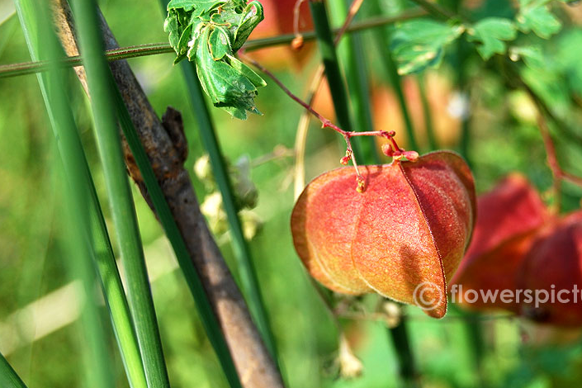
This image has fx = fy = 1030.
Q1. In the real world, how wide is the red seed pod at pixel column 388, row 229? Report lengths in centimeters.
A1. The red seed pod at pixel column 388, row 229: about 2.9 centimeters.

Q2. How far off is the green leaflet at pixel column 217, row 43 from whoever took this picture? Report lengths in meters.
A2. Somewhere near 0.151 meters.

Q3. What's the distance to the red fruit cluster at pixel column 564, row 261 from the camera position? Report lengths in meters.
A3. The red fruit cluster at pixel column 564, row 261 sits about 0.209 meters away.

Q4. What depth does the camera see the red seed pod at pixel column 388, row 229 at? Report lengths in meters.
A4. It's 0.162 meters away.

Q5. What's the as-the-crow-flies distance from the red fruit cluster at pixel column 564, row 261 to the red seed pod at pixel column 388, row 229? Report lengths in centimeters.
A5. Around 5.9 centimeters.

